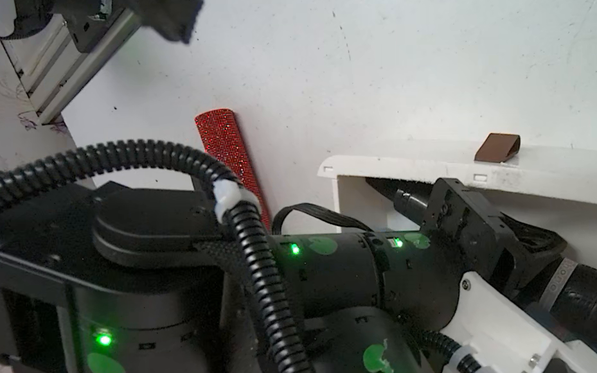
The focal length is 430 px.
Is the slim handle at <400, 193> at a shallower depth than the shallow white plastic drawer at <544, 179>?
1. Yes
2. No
2. No
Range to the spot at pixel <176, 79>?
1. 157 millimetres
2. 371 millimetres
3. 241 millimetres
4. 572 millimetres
4. 572 millimetres
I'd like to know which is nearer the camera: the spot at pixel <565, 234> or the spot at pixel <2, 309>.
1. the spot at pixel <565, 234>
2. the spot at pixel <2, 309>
2. the spot at pixel <2, 309>
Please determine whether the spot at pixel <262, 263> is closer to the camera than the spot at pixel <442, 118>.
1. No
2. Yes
2. Yes
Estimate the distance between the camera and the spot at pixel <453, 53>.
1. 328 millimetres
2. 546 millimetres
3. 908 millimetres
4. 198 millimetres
1. 328 millimetres
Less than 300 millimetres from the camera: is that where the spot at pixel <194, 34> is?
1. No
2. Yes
1. No
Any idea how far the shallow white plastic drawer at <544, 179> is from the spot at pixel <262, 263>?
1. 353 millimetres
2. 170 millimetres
2. 170 millimetres
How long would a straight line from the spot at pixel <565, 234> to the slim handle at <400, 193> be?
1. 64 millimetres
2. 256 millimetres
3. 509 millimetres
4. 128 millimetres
4. 128 millimetres
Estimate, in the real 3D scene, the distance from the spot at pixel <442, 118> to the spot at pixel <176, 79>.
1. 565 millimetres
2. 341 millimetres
2. 341 millimetres
